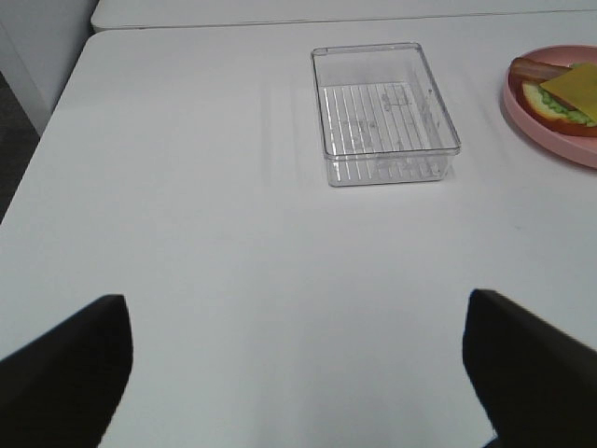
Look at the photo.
<question>Work out how far the plate near <550, 140> is from the camera's viewpoint. In centimetres, please.</question>
<answer>48.9 cm</answer>
<question>Estimate depth: the point at <71, 87>. In centimetres, please.</question>
<answer>59.7 cm</answer>
<question>Could you work out the distance between the point at <399, 204> and the plate near <550, 140> in centimetres?</question>
<answer>18.0 cm</answer>
<question>I need to know which of the point at <61, 404> and the point at <38, 32> is farther from the camera.</question>
<answer>The point at <38, 32></answer>
<question>Depth of the point at <409, 86> from the viewer in centimetres?</question>
<answer>58.7 cm</answer>
<question>the camera and the point at <37, 91> less than 31 cm apart? Write 1 for yes and 0 for no.</question>
<answer>0</answer>
<question>Compute the depth of the point at <399, 204> in camera coordinates. In centimetres, please.</question>
<answer>46.2 cm</answer>
<question>i need the depth for the point at <515, 54>
In centimetres, please.</question>
<answer>62.9 cm</answer>
